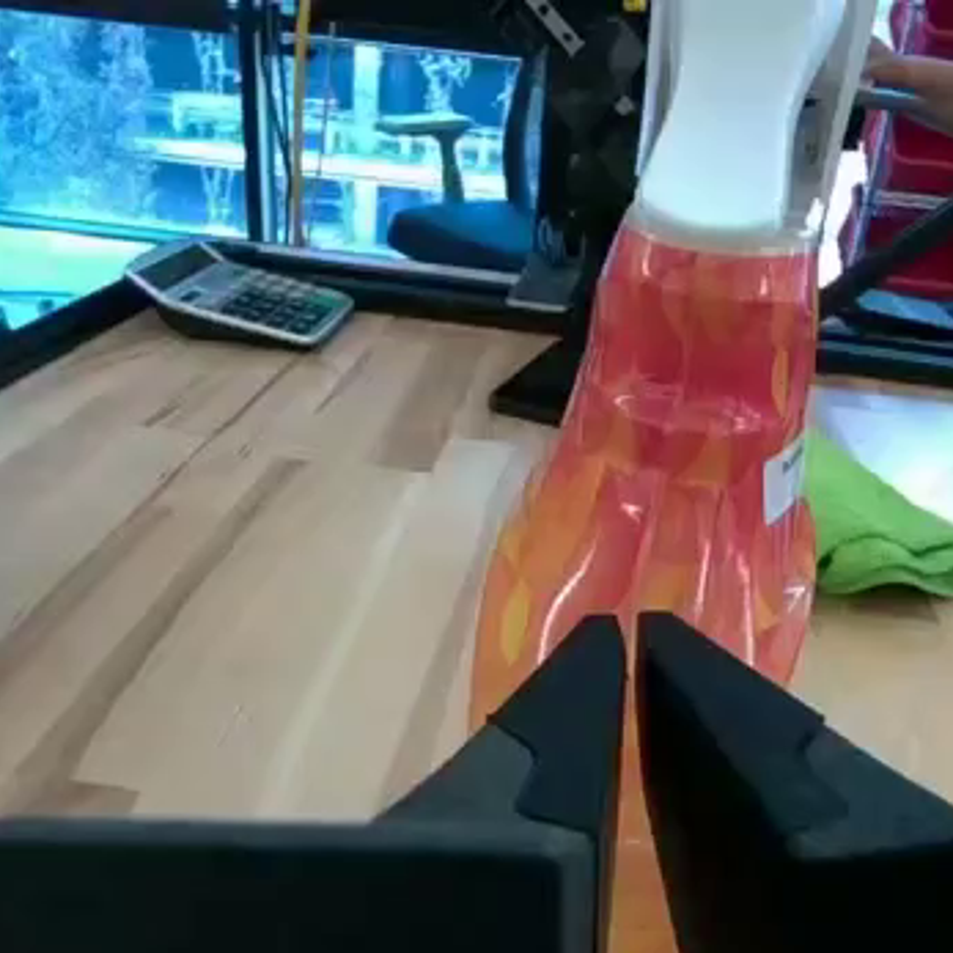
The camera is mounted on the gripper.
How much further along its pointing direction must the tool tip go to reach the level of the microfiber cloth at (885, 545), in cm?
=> 29.0 centimeters ahead.
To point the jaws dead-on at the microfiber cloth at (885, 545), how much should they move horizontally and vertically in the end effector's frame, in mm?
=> It's 147 millimeters right and 105 millimeters down in the gripper's frame.
